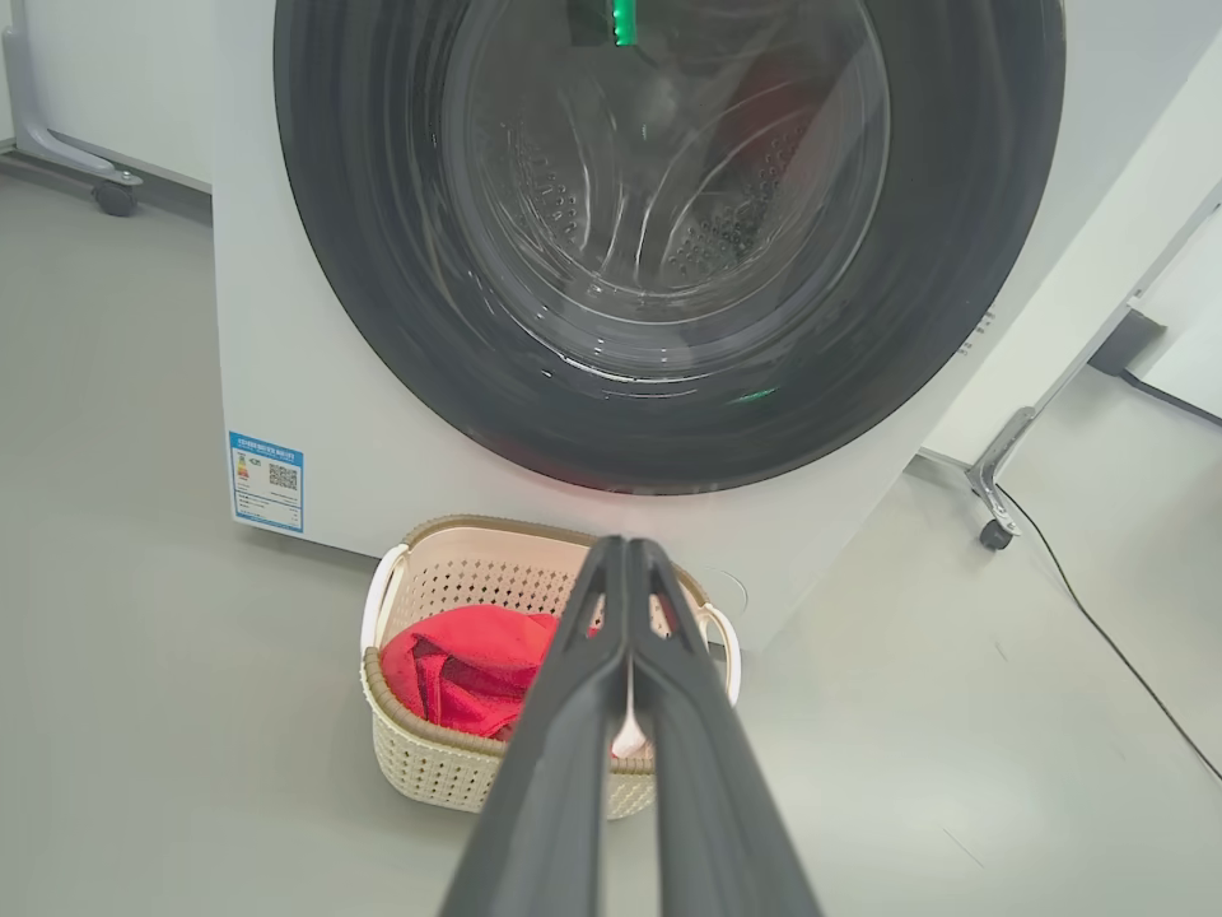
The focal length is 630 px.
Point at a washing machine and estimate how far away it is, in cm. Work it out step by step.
Location: (625, 231)
Opposite edges: (219, 324), (987, 324)
Apparent span = 987 - 219 = 768 px
True span ≈ 54.6 cm
Depth = focal length * true span / apparent span = 630 * 54.6 / 768 = 44.8 cm
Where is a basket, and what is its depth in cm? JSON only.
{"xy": [472, 558], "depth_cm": 54.8}
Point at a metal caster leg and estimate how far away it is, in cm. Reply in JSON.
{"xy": [999, 530], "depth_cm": 111.3}
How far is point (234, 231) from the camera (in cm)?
43.4
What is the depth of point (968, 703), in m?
0.77
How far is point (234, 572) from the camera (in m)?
0.57
